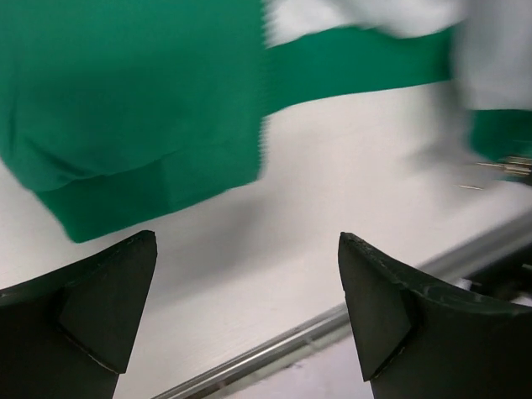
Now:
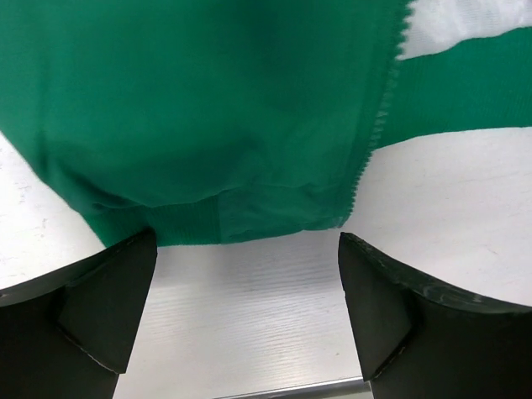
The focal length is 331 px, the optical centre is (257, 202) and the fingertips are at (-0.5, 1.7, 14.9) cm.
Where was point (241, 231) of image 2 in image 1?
[185, 196]
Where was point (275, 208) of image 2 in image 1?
[207, 168]
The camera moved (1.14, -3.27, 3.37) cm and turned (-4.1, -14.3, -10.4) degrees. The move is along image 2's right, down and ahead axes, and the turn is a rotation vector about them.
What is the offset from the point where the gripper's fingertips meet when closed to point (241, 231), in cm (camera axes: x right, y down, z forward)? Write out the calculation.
Match in image 1: (185, 196)
Lens distortion: small
With the camera's turn undone = (185, 196) rotated by (4.1, 14.3, 10.4) degrees = (273, 167)
Shift in y = 167 − 231 = -64 px
Pixels from centre = 167 − 202 = -35 px
Depth = (focal length × move down − pixels from centre × move ahead) / shift = (331 × (-3.27) − (-35) × 3.37) / (-64) = (-1082.37 − (-117.95)) / (-64) = -964.42 / (-64) = 15.1 cm
Right of the camera = (x − centre x) × depth / focal length = (241 − 257) × 15.1 / 331 = -0.7 cm
Down from the camera = (y − centre y) × depth / focal length = (231 − 202) × 15.1 / 331 = 1.3 cm
Offset = (right, down, depth) − fingertips = (-0.7, 1.3, 15.1) − (-0.5, 1.7, 14.9) = (-0.2, -0.4, 0.2) cm
Is that point where the fingertips would close? yes
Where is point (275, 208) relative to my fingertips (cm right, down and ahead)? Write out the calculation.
Match in image 1: (207, 168)
Lens distortion: small
With the camera's turn undone = (207, 168) rotated by (4.1, 14.3, 10.4) degrees = (299, 143)
Shift in y = 143 − 208 = -65 px
Pixels from centre = 143 − 202 = -59 px
Depth = (focal length × move down − pixels from centre × move ahead) / shift = (331 × (-3.27) − (-59) × 3.37) / (-65) = (-1082.37 − (-198.83)) / (-65) = -883.54 / (-65) = 13.6 cm
Right of the camera = (x − centre x) × depth / focal length = (275 − 257) × 13.6 / 331 = 0.7 cm
Down from the camera = (y − centre y) × depth / focal length = (208 − 202) × 13.6 / 331 = 0.2 cm
Offset = (right, down, depth) − fingertips = (0.7, 0.2, 13.6) − (-0.5, 1.7, 14.9) = (1.2, -1.5, -1.3) cm
Is that point where the fingertips would close? no
